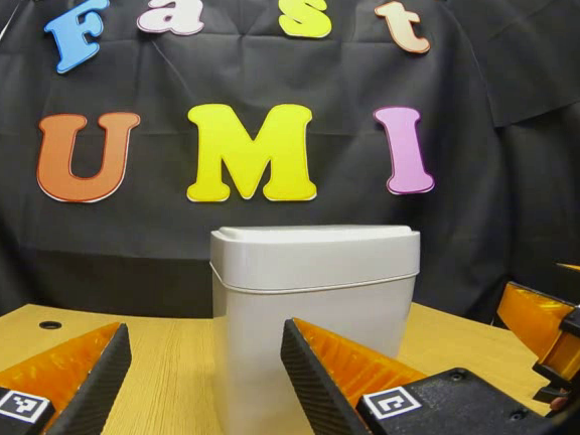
Quick one: how much further out is the closed garbage bin located at (261, 340) than the point at (102, 335)? Give it in cm. Round it. Just the number.
12
Let me know the depth of the point at (467, 75). Give it in cm. Round it. Just the number.
91
Could you tell me how far apart the wood-grain table located at (173, 428) and the closed garbage bin located at (261, 340) really are? Give it in cm. Round it. Just the number.
20
The point at (466, 73) and the wood-grain table located at (173, 428): which one is nearer to the camera?
wood-grain table located at (173, 428)
Pick the farther one: the point at (210, 194) or the point at (329, 289).
point at (210, 194)
